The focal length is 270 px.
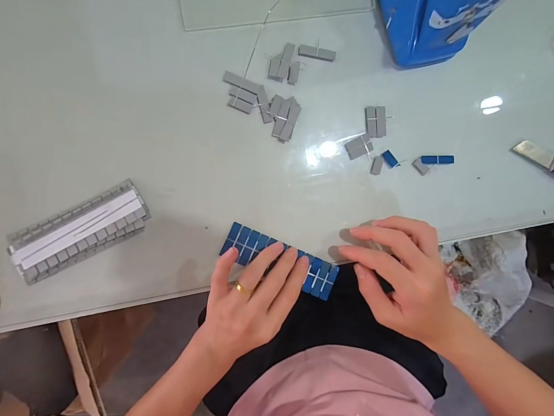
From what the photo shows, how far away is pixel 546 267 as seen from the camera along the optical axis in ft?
3.97

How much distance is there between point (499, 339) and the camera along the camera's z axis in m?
1.32

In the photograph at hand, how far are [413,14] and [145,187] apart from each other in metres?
0.31

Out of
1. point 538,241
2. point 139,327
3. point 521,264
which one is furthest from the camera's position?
point 538,241

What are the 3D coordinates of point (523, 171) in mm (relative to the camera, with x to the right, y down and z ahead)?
(283, -42, 309)

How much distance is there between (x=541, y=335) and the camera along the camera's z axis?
1.30 meters

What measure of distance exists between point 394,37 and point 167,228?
31.3 centimetres

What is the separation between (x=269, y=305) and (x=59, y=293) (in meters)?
0.22

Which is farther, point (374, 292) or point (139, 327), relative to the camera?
point (139, 327)

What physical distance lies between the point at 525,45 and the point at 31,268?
578 mm

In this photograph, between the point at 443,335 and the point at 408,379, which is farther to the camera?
the point at 408,379

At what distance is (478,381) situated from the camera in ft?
0.94

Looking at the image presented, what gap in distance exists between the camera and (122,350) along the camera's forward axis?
0.81m

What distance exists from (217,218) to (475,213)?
298 millimetres

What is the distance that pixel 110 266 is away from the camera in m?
0.28

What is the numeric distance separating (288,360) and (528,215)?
34.6 cm

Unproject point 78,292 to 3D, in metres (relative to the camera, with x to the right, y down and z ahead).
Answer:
(-0.205, 0.086, 0.278)

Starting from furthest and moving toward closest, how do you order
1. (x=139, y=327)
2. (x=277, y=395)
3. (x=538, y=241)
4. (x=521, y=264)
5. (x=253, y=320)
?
1. (x=538, y=241)
2. (x=139, y=327)
3. (x=521, y=264)
4. (x=277, y=395)
5. (x=253, y=320)

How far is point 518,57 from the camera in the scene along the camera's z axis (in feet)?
1.01

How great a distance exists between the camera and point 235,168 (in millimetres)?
289

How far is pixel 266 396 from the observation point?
0.35 metres

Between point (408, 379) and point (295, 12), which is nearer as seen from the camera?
point (295, 12)

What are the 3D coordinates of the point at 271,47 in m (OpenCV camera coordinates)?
(-0.006, -0.166, 0.280)
